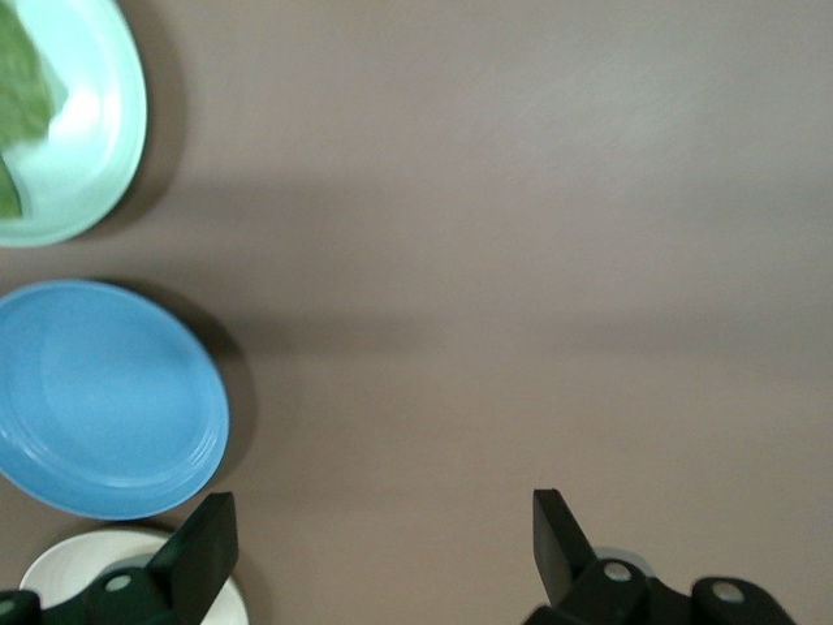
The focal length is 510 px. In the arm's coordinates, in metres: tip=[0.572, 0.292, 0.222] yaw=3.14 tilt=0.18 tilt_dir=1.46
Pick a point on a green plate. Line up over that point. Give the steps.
Green plate: at (73, 175)
Where the gripper would land: (407, 306)
Error right in the picture: about -0.215 m
Error up in the picture: about 0.099 m
Picture right, in the arm's axes = (cos(yaw), sin(yaw)) = (cos(3.14), sin(3.14)) = (-1.000, 0.002)
Picture up, in the arm's axes = (-sin(yaw), cos(yaw)) = (-0.002, -1.000)
Move = error right * picture right + error up * picture up = -0.215 * (-1.000, 0.002) + 0.099 * (-0.002, -1.000) = (0.215, -0.099) m
Goal = tip + move = (0.572, 0.292) + (0.215, -0.099) = (0.787, 0.193) m
Distance to move = sqrt(0.215^2 + (-0.099)^2) = 0.237 m
Lined up before the move (within 0.02 m)? 0.237 >= 0.02, so no
